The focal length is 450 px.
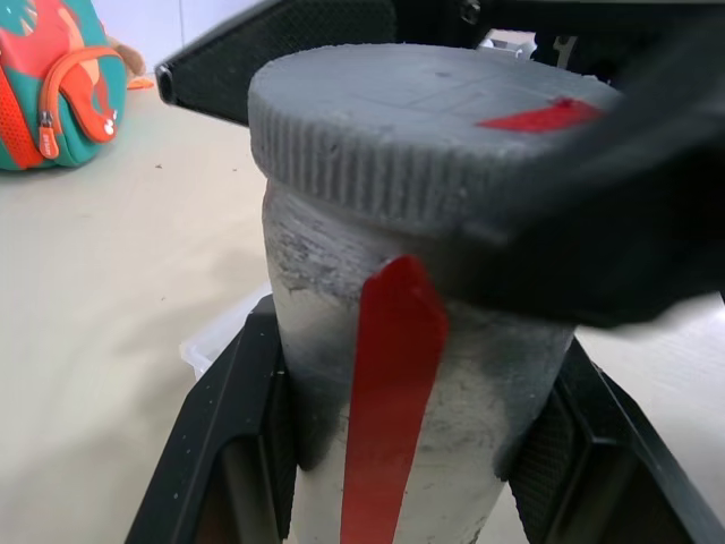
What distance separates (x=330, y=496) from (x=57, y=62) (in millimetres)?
429

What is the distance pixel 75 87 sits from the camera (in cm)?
37.3

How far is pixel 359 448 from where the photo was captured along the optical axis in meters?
0.06

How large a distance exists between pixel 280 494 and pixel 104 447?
0.577ft

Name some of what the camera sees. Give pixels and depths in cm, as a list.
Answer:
- jar (330,306): 5.6 cm

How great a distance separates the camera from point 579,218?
0.05m

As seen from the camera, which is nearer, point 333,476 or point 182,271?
point 333,476

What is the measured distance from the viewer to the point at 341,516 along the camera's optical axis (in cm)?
7.1

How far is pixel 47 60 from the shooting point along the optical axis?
356 mm

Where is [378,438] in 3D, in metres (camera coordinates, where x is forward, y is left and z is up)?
(0.061, -0.002, -0.022)

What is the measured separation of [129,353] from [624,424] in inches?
9.76

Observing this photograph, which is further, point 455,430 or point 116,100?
point 116,100

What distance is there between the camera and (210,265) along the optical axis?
319 mm

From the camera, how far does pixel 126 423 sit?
0.689 feet

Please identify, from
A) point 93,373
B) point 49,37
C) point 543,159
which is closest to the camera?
point 543,159

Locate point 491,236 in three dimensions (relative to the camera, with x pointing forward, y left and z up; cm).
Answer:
(5.4, -1.6, 0.4)

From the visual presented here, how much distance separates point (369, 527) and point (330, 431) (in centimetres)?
2.1

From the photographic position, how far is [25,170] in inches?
16.32
